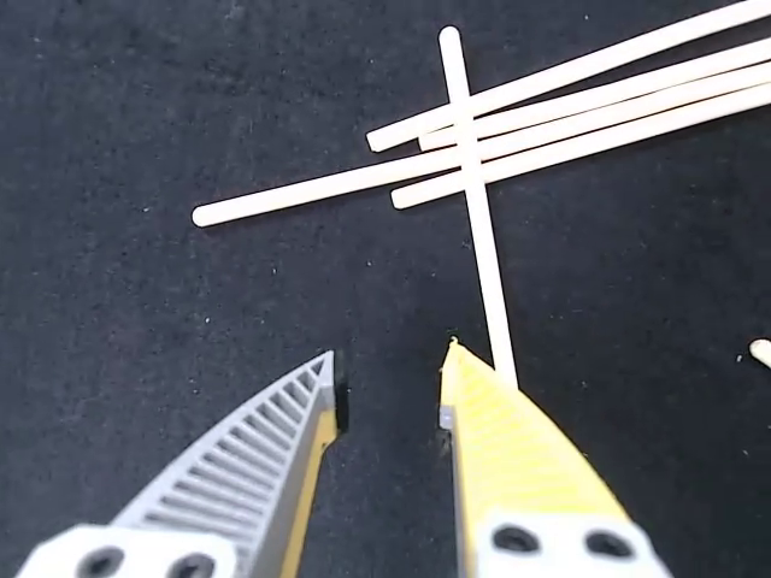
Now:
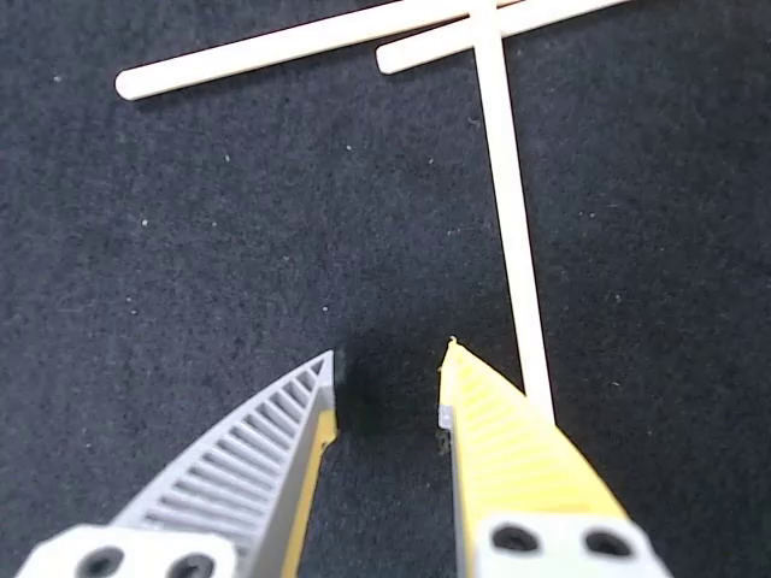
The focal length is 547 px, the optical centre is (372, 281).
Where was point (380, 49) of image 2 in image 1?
[393, 192]
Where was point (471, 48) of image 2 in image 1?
[463, 191]
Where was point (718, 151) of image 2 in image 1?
[659, 269]
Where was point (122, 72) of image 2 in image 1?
[198, 207]
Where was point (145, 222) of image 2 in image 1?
[207, 319]
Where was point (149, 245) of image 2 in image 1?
[210, 337]
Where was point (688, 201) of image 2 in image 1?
[637, 308]
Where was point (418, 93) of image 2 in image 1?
[423, 223]
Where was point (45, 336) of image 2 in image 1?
[122, 411]
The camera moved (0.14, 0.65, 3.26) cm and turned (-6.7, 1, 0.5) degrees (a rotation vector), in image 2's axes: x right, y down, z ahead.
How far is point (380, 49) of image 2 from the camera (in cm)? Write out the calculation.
In image 1: (393, 192)
Lens distortion: small
Without the rotation = (393, 192) rotated by (6.7, -1, -0.5) degrees = (383, 125)
Disparity in y = 125 − 49 = 76 px
Pixels from centre = 125 − 281 = -156 px
Depth = (focal length × move down − pixels from centre × move ahead) ÷ disparity = (547 × 0.65 − (-156) × 3.26) ÷ 76 = (355.55 − (-508.56)) ÷ 76 = 864.11 ÷ 76 = 11.4 cm
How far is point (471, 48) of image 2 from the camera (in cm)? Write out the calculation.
In image 1: (463, 191)
Lens distortion: small
Without the rotation = (463, 191) rotated by (6.7, -1, -0.5) degrees = (454, 123)
Disparity in y = 123 − 48 = 75 px
Pixels from centre = 123 − 281 = -158 px
Depth = (focal length × move down − pixels from centre × move ahead) ÷ disparity = (547 × 0.65 − (-158) × 3.26) ÷ 75 = (355.55 − (-515.08)) ÷ 75 = 870.63 ÷ 75 = 11.6 cm
